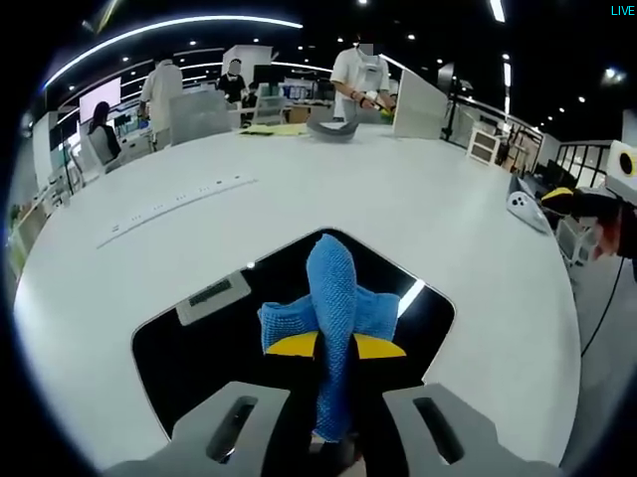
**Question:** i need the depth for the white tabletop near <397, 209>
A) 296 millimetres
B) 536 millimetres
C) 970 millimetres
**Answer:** A

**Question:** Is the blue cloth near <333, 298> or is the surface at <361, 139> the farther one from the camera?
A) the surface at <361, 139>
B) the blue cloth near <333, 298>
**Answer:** A

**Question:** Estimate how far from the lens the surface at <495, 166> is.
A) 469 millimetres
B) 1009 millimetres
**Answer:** B

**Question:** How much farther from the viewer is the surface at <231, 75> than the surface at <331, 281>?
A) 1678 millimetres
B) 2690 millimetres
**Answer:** B

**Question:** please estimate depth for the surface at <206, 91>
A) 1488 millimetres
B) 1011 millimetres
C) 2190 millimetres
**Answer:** B

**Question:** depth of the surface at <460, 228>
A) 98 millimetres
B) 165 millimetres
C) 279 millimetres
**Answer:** C

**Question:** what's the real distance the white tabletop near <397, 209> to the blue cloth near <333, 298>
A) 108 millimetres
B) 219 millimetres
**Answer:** B

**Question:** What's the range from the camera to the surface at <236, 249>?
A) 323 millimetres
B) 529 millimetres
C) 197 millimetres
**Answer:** C

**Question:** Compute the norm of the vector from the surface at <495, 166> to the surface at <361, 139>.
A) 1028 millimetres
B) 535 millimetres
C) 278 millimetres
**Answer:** A

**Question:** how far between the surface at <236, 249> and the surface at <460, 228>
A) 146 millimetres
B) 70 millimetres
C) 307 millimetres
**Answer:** C

